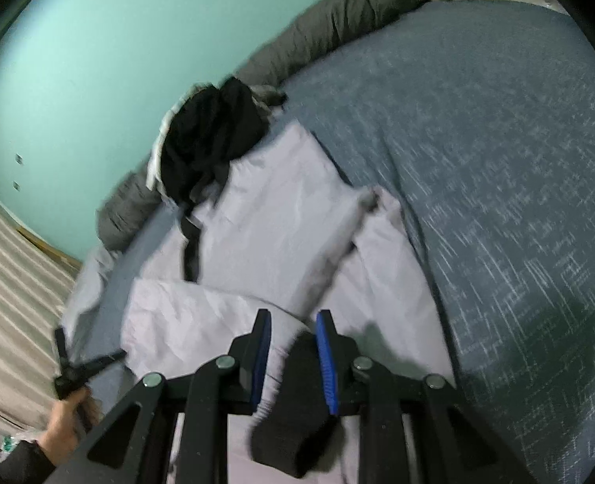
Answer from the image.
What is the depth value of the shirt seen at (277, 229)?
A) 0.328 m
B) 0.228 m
B
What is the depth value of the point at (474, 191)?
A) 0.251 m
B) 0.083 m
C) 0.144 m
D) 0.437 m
C
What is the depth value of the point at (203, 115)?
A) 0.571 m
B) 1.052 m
A
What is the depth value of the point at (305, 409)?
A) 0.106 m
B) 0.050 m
A
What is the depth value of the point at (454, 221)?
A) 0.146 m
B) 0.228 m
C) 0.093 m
A
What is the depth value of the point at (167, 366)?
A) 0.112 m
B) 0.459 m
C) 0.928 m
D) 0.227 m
D
